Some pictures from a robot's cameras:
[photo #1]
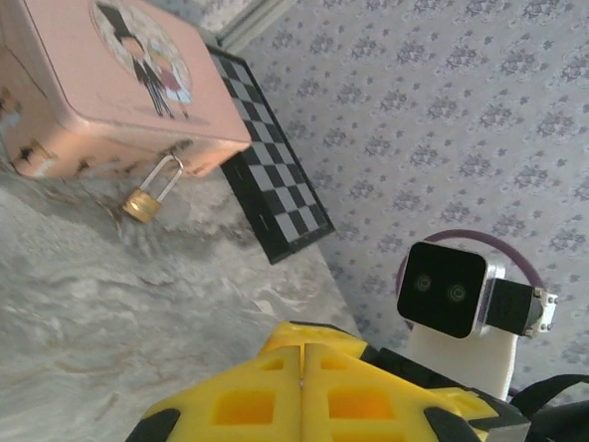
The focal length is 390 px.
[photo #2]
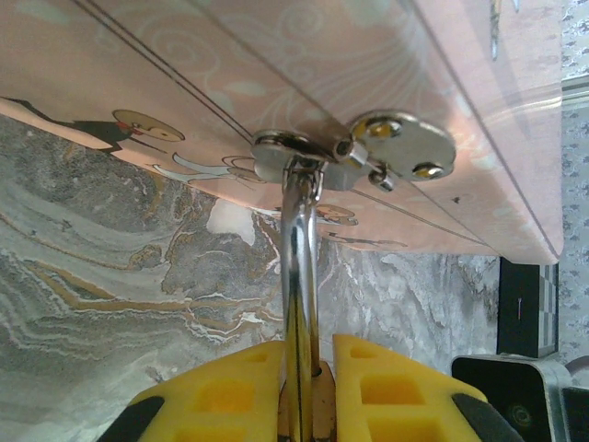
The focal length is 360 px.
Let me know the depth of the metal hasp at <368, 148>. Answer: 2.2 in
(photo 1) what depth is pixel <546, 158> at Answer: 24.4 in
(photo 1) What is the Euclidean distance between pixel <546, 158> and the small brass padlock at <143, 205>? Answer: 23.8 in
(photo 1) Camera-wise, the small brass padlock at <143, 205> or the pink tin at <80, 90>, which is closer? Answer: the pink tin
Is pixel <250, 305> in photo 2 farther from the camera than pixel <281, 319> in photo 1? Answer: no
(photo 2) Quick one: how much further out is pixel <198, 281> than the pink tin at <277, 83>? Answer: 2.7 in
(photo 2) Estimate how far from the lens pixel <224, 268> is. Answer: 4.8 in
